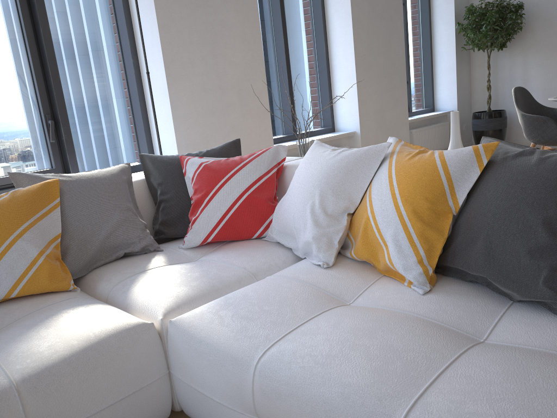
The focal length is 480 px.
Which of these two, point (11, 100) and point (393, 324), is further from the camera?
point (11, 100)

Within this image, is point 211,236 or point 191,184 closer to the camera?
point 211,236

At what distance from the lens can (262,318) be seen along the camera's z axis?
1.38 meters

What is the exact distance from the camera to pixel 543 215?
1.24m

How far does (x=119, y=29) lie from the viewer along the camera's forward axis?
3687 millimetres

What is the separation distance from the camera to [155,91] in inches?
143

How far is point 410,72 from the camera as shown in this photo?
6.66 m

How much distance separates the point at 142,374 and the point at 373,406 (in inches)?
30.6

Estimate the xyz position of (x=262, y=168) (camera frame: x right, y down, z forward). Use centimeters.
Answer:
(-7, -18, 223)

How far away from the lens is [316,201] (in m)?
1.78

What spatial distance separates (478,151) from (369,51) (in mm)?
4043

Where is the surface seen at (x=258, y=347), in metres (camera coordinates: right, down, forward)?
(-0.05, 0.36, 1.26)

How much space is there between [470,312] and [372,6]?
460cm

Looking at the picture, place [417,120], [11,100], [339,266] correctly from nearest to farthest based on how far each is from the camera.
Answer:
[339,266] < [11,100] < [417,120]

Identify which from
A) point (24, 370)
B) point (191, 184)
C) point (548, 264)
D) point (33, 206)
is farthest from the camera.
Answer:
point (191, 184)

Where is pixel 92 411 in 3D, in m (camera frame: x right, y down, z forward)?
(-0.52, 0.57, 1.36)

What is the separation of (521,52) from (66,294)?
21.6 feet

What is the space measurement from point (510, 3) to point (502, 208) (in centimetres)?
620

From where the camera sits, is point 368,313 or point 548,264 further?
point 368,313

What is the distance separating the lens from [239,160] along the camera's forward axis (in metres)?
2.24

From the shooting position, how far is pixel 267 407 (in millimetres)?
1190

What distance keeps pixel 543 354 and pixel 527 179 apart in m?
0.48

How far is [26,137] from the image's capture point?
3.31 meters
